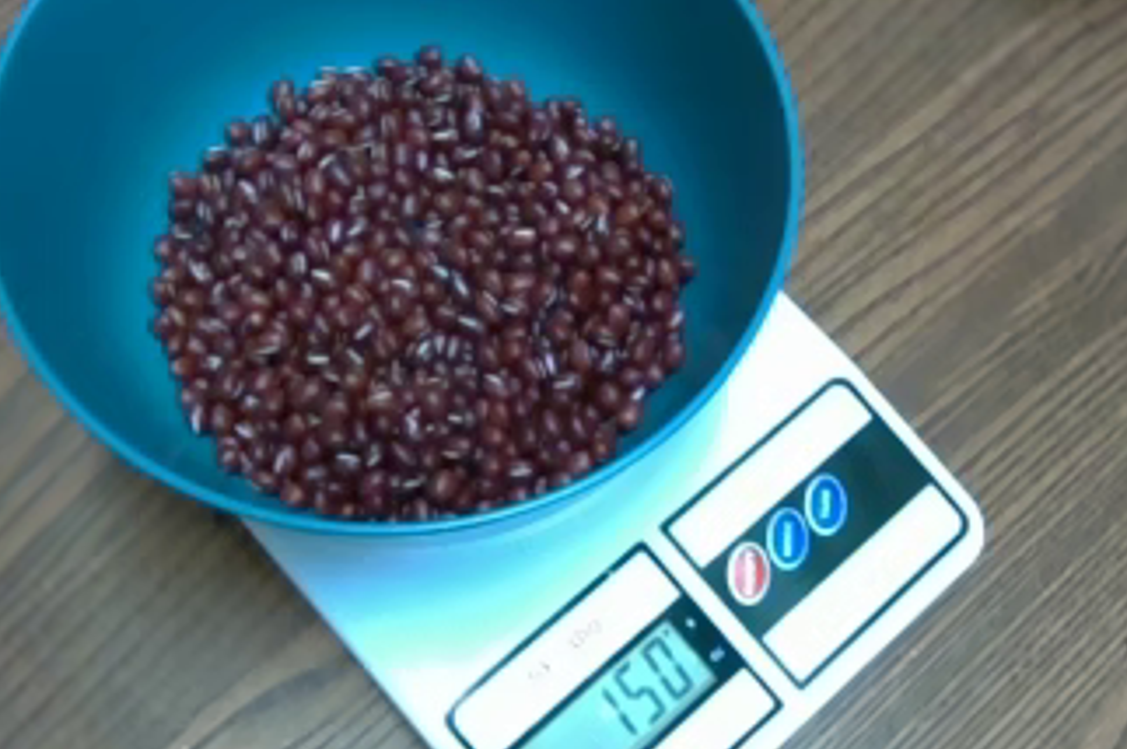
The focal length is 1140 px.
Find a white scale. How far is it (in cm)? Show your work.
Location: (607, 642)
Opposite edges: (416, 726), (857, 364)
Size in pixels = √((857 - 416)² + (726 - 364)²) = 571 px
True size ≈ 15.2 cm
Distance from the camera = focal length · true size / size in pixels = 1140 · 15.2 / 571 = 30.3 cm
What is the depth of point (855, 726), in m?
0.305
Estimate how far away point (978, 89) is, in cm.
36.8
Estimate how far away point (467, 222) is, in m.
0.286
